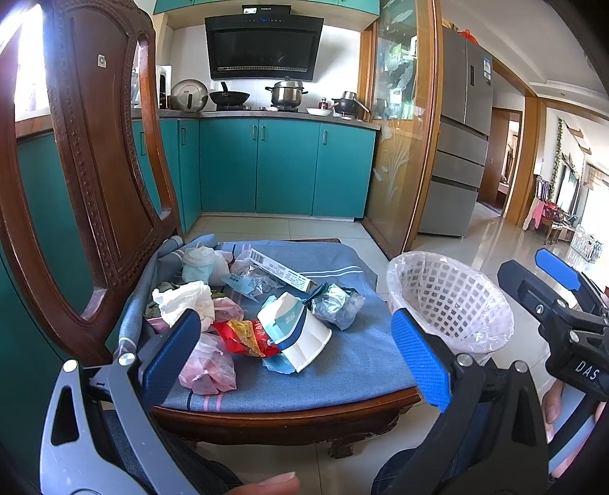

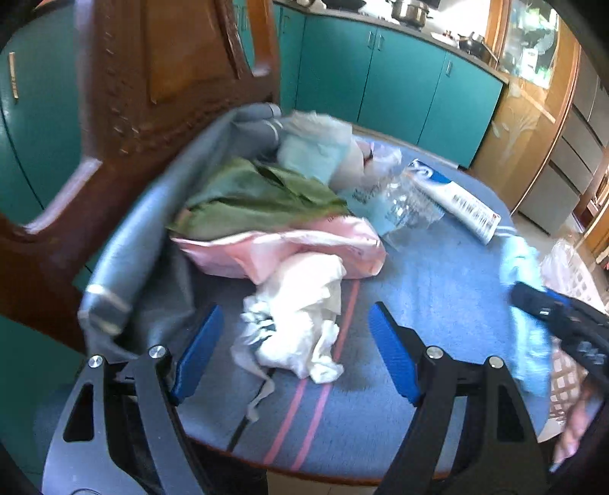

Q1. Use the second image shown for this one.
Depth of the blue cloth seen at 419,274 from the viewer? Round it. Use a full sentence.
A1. From where the picture was taken, the blue cloth seen at 419,274 is about 7 in away.

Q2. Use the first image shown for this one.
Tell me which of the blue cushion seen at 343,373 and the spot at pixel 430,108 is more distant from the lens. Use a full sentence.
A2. Between the blue cushion seen at 343,373 and the spot at pixel 430,108, the one lying at greater depth is the spot at pixel 430,108.

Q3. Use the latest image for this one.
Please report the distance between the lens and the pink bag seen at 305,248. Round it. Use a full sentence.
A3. As far as I can tell, the pink bag seen at 305,248 is 6 in from the camera.

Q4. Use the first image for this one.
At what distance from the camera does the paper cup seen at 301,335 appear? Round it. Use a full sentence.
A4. The camera is separated from the paper cup seen at 301,335 by 10 in.

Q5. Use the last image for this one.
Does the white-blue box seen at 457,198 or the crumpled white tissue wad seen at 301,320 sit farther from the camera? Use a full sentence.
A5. Of the white-blue box seen at 457,198 and the crumpled white tissue wad seen at 301,320, the one with the larger depth is the white-blue box.

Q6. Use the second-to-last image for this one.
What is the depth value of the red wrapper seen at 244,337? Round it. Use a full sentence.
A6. The z-distance from the camera to the red wrapper seen at 244,337 is 10 in.

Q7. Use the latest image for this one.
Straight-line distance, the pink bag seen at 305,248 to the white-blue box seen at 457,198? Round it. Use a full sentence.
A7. The 3D distance between the pink bag seen at 305,248 and the white-blue box seen at 457,198 comes to 8 in.

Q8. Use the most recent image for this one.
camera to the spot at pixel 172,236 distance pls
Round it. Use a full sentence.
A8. As far as I can tell, the spot at pixel 172,236 is 5 in from the camera.

